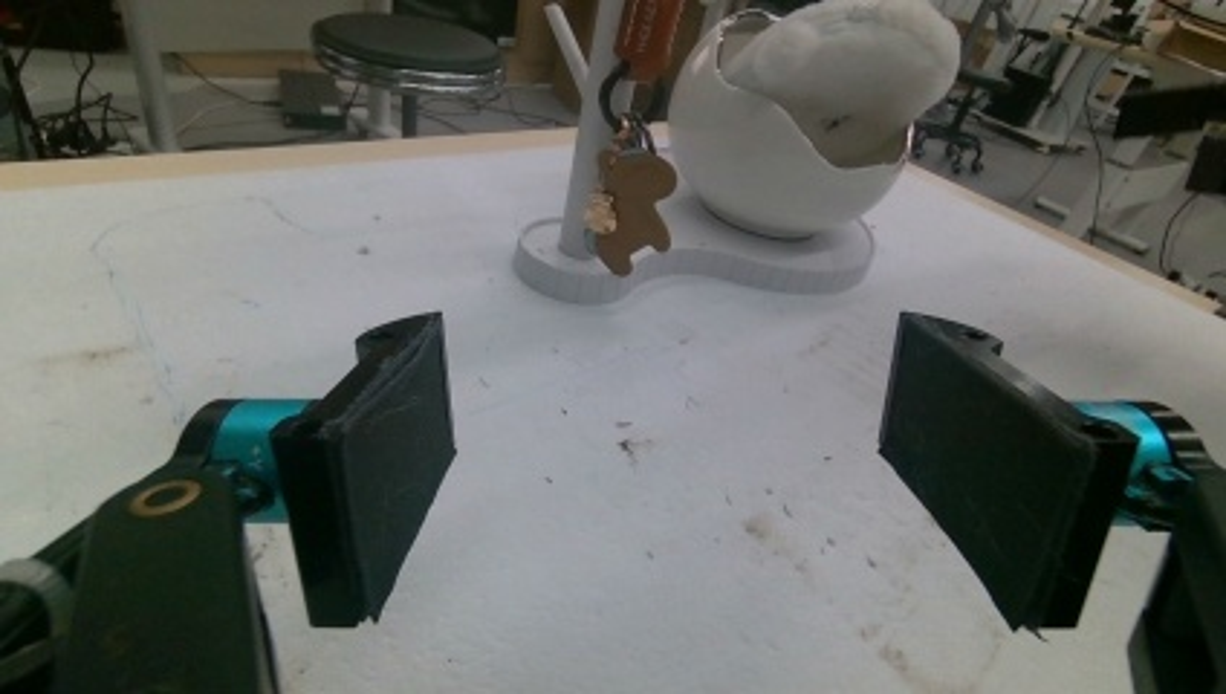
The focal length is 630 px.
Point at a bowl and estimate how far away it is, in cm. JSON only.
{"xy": [787, 137], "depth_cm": 30.1}
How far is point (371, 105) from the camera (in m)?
1.93
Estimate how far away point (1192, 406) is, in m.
0.34
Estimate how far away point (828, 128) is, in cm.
32.3
